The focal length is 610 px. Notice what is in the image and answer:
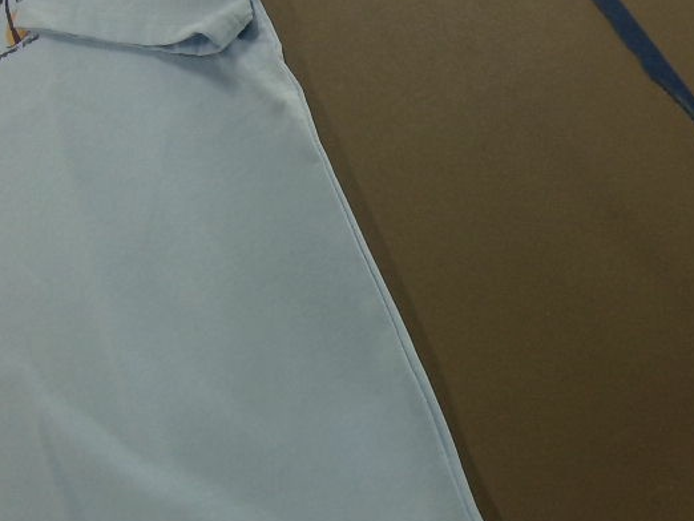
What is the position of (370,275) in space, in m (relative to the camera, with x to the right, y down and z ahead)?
(0.011, 0.007, 0.291)

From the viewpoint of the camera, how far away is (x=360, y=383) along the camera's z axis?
0.927 feet

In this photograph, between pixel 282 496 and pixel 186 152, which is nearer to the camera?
pixel 282 496

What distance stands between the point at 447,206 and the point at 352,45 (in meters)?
0.104

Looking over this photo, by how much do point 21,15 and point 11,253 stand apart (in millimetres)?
164

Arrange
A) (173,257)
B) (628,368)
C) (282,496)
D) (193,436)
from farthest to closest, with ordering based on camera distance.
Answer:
(173,257) → (193,436) → (282,496) → (628,368)

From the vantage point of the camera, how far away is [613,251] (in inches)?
10.27

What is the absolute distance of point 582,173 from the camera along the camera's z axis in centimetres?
27.1

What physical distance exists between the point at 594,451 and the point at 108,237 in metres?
0.267

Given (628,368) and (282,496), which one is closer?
(628,368)

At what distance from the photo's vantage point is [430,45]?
1.007 ft

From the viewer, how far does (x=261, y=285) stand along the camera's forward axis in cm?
30.8

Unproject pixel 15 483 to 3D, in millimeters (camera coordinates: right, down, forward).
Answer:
(-176, 118, 331)

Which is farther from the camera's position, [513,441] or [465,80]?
[465,80]

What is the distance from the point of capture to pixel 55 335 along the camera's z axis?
341mm

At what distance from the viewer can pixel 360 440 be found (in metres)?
0.277

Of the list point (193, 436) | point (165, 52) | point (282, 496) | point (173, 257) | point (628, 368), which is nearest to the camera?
point (628, 368)

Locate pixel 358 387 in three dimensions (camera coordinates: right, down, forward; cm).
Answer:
(0.5, 5.8, 28.3)

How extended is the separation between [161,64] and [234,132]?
0.234 ft

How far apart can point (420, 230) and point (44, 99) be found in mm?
257

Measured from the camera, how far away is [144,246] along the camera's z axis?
0.335 m

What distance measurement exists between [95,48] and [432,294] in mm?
262

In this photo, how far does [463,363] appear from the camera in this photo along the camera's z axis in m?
0.271
